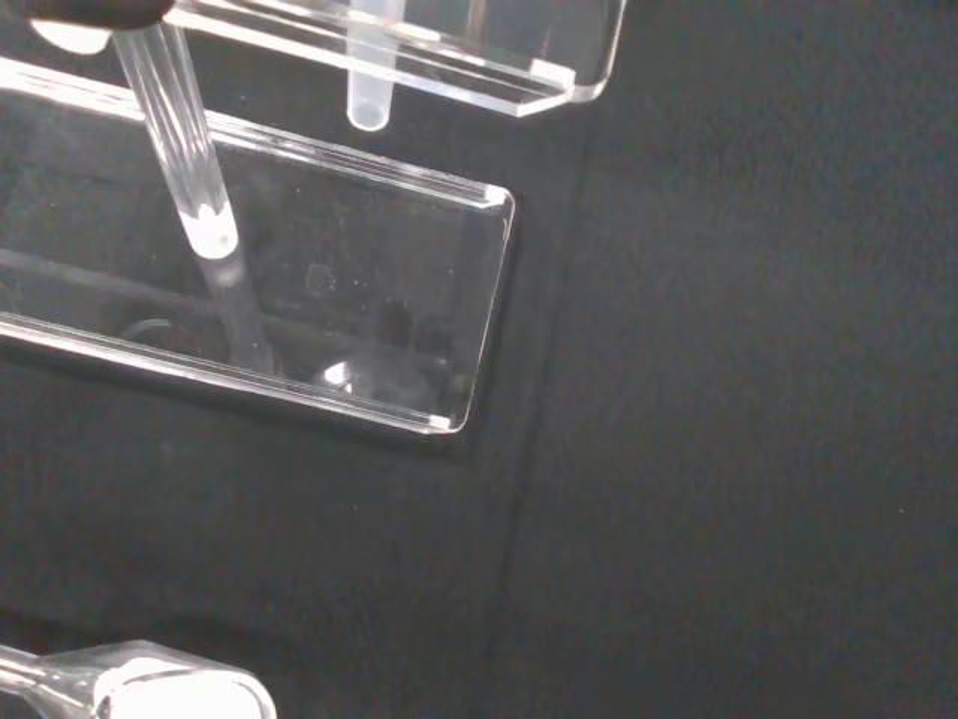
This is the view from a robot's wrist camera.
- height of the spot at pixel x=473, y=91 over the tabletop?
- 7.1 inches.
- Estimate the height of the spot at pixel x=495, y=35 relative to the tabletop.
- 7.3 inches.
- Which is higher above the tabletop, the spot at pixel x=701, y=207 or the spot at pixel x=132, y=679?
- The spot at pixel x=132, y=679.
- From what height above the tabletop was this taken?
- 12.0 inches.
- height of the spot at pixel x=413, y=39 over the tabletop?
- 7.2 inches.
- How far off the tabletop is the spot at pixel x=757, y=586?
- 0.0 inches.
